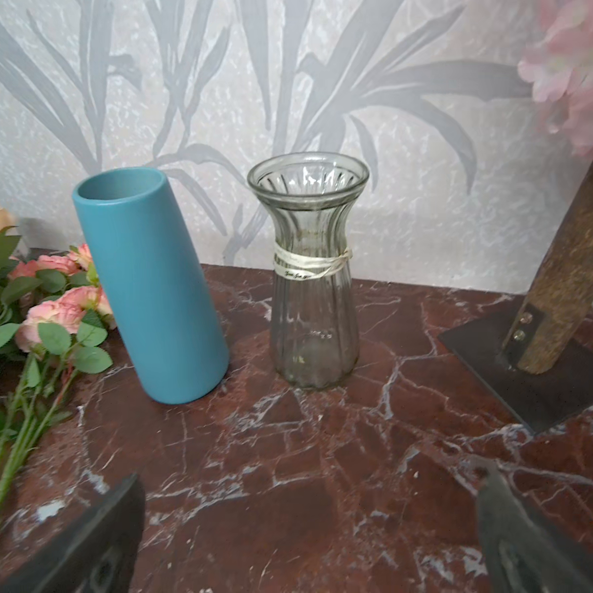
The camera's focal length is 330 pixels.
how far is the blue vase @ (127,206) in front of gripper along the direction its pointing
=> It's 0.18 m.
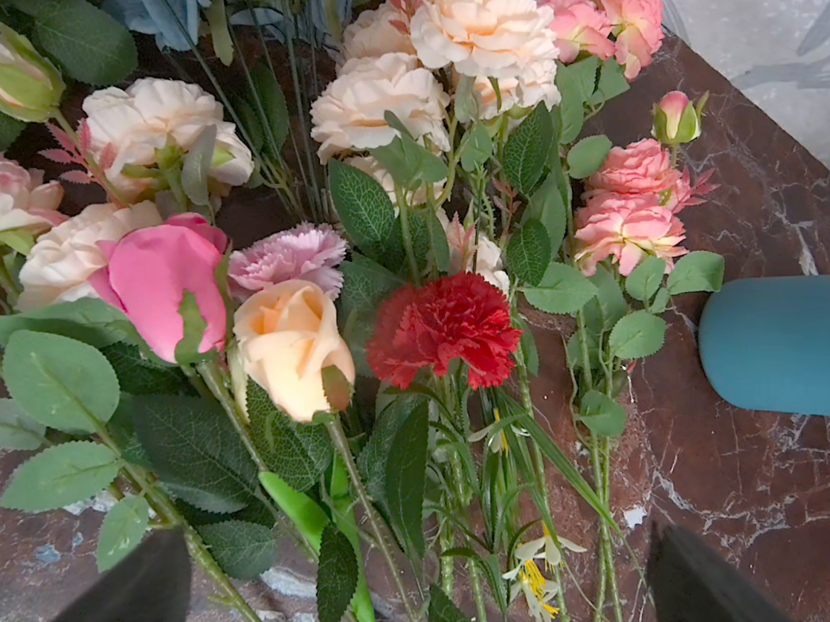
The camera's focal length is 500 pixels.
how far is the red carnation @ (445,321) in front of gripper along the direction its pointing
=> It's 0.13 m.
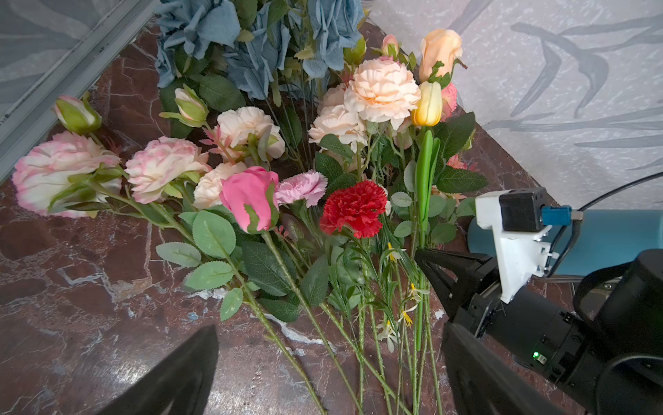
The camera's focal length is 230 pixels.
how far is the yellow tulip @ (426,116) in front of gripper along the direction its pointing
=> It's 0.20 m.
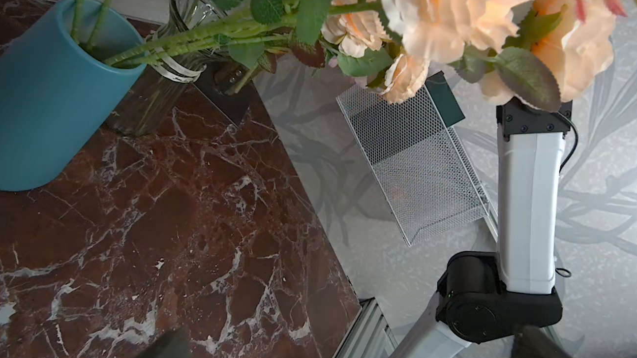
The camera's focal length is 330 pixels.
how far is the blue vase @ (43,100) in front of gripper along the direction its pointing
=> It's 0.21 m.
